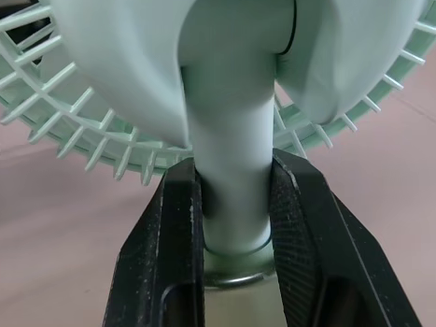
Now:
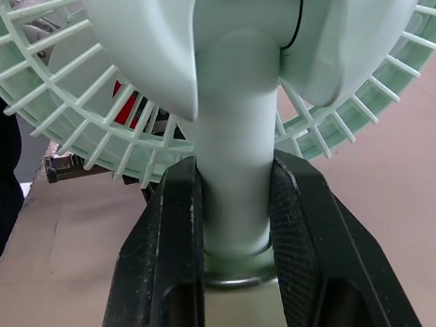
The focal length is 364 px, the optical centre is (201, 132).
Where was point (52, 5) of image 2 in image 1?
moved
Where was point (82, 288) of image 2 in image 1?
[6, 305]
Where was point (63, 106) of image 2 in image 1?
moved
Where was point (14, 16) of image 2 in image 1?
moved
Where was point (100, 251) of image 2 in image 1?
[23, 266]
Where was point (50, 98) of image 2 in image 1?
moved
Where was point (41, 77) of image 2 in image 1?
moved
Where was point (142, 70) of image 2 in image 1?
moved
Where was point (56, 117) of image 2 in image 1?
on the gripper
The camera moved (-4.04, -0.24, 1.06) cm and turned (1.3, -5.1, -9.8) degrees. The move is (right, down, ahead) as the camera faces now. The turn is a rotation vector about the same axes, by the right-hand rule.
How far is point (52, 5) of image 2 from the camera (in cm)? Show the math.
Same point in image 1: it moved, so can't triangulate
Depth: about 8.9 cm
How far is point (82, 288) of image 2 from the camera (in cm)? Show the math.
Same point in image 1: (6, 305)
Lens distortion: small
Corrected for the turn = (6, 305) rotated by (-1.3, 5.1, 9.8) degrees = (18, 275)
Parallax in x = 18 - 82 = -64 px
Pixels from centre = 18 - 201 = -183 px
Depth = (focal length * move right - pixels from centre * move ahead) / parallax = (364 * (-4.04) - (-183) * 1.06) / (-64) = (-1470.56 - (-193.98)) / (-64) = -1276.58 / (-64) = 19.9 cm
